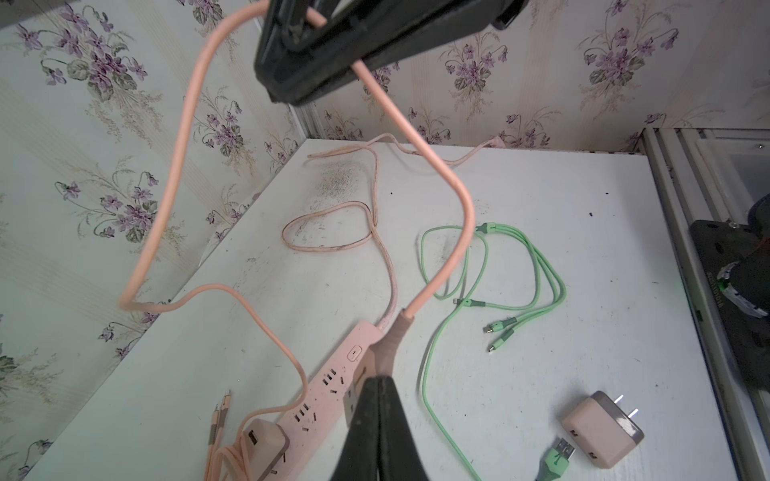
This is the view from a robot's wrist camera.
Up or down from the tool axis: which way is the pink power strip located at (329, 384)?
Down
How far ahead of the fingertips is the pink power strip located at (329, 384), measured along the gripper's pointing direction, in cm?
Approximately 14.3 centimeters
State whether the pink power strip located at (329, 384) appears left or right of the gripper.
Left
